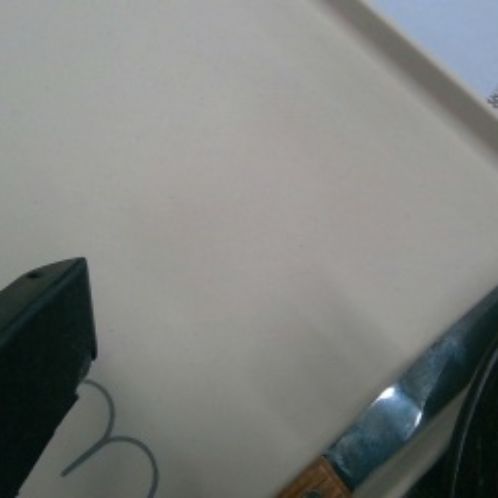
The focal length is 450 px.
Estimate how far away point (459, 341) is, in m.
0.144
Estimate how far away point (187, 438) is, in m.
0.136
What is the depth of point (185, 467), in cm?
13.3
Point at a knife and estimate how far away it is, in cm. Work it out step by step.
Location: (391, 424)
Opposite edges: (400, 376), (437, 412)
Span in pixels = √((437 − 400)² + (412 − 376)²) = 52 px
Physical span ≈ 1.5 cm
Depth = focal length × physical span / span in pixels = 450 × 1.5 / 52 = 13.0 cm
